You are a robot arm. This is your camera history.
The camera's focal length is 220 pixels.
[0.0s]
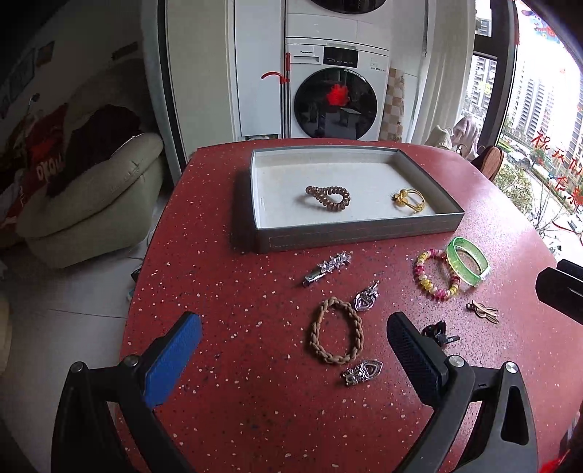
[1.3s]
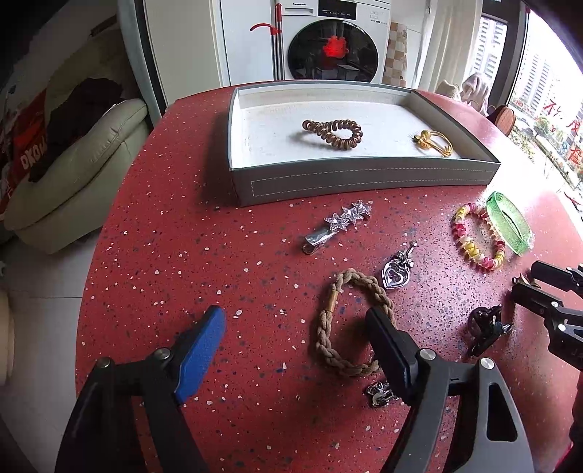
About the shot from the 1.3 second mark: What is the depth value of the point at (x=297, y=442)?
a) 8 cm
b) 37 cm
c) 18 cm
a
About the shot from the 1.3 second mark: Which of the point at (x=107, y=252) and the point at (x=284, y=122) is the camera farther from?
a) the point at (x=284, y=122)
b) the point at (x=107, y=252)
a
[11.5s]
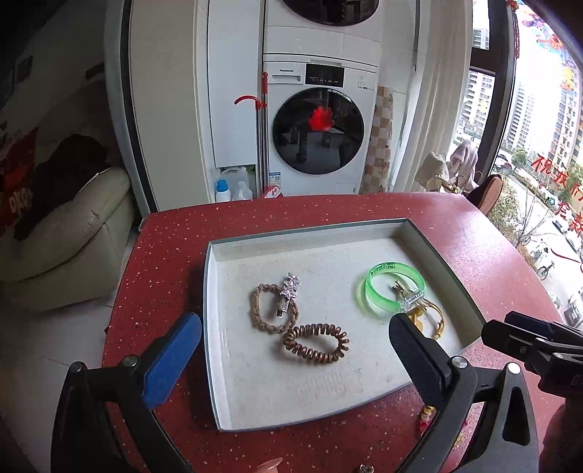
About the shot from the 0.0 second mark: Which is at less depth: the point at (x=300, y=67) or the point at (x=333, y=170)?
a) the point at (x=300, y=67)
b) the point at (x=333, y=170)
b
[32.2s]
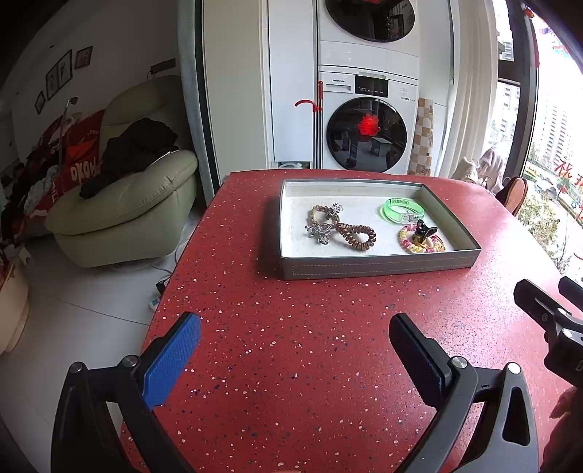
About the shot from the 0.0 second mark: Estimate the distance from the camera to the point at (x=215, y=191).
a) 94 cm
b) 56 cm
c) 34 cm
c
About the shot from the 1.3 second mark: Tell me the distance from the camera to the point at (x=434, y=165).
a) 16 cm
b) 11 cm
a
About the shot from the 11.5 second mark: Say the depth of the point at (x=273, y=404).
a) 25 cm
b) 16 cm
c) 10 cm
b
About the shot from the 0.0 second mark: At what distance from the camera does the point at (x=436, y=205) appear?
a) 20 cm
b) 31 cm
b
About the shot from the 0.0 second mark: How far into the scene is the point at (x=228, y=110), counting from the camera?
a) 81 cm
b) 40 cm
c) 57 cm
a
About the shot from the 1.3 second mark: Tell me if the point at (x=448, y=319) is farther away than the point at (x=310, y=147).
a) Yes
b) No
b
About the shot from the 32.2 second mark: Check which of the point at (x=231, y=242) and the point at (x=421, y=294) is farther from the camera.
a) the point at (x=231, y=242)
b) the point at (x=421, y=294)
a
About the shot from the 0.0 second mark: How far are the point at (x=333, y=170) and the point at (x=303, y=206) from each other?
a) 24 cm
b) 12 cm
b
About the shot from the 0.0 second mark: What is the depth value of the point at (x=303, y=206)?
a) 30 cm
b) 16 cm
a
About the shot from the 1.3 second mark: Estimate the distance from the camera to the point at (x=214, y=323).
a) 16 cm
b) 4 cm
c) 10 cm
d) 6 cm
c
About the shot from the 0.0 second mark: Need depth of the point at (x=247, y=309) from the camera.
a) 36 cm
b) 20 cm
b
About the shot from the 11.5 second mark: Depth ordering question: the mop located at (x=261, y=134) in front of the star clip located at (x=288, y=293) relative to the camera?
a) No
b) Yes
a
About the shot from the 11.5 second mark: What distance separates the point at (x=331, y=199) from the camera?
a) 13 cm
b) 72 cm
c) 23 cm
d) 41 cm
d
